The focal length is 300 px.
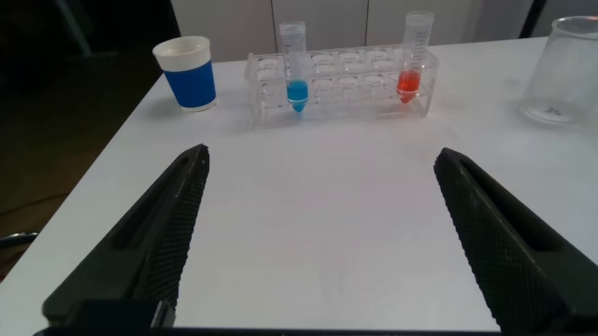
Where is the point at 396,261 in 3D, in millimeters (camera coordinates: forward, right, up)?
(248, 85, -78)

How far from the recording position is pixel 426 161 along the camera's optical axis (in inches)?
13.35

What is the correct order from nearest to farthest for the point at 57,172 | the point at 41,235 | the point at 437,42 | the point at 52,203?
the point at 41,235 → the point at 437,42 → the point at 52,203 → the point at 57,172

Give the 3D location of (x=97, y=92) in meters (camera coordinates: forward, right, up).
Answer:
(2.286, -1.495, 0.565)

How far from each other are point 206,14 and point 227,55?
6.91 inches

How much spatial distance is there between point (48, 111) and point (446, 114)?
2.628 metres

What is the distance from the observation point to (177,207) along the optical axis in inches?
3.44

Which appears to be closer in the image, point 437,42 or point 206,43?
point 206,43

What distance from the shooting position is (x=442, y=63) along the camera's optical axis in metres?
0.525

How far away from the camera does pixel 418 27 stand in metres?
0.344

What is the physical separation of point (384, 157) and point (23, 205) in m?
1.793

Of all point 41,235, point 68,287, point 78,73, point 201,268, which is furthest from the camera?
point 78,73

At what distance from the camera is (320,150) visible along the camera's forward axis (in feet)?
1.203

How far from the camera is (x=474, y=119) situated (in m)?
0.393

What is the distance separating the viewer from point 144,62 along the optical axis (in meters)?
2.657

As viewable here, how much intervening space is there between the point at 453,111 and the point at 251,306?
1.176 ft

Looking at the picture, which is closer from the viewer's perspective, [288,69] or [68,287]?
[68,287]

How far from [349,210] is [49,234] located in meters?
0.300

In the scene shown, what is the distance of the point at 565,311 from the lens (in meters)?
0.060

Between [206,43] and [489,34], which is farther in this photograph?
[489,34]

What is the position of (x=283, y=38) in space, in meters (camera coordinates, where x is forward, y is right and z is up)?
(0.354, -0.012, 0.151)

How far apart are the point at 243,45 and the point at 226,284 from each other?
1.207 metres

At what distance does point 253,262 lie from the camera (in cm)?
25.8
